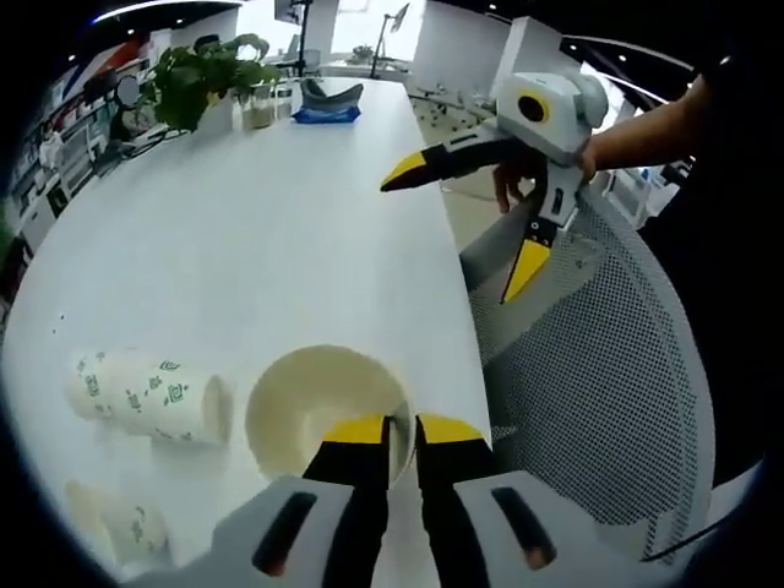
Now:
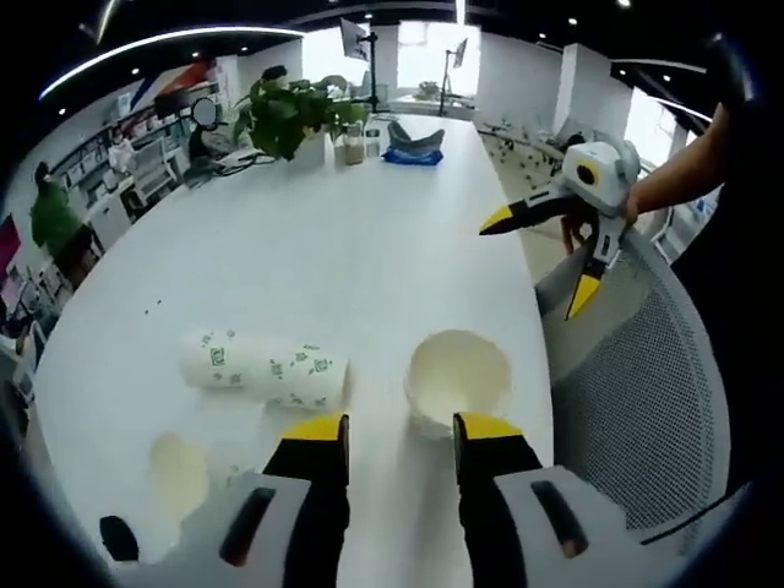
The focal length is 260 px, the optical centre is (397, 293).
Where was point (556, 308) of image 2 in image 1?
[489, 279]
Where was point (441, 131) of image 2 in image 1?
[360, 86]
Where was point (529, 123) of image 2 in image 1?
[466, 88]
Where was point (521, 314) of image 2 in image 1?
[444, 291]
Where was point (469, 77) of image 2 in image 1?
[407, 45]
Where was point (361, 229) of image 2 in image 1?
[252, 199]
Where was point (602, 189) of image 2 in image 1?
[553, 128]
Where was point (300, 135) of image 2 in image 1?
[204, 102]
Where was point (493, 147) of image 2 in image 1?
[424, 111]
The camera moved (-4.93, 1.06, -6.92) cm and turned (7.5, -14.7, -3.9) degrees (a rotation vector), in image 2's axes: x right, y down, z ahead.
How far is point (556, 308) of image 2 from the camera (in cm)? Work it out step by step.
Same point in image 1: (489, 279)
Lens distortion: too large to triangulate
Depth by eye ≈ 31.3 cm
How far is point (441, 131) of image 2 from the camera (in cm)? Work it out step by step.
Same point in image 1: (360, 86)
Lens distortion: too large to triangulate
Depth by eye ≈ 63.6 cm
